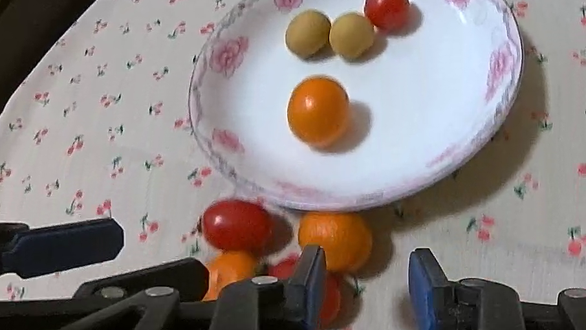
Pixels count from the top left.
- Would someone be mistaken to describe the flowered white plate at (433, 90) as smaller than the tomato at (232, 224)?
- yes
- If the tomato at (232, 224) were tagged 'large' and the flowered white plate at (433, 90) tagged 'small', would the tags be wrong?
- yes
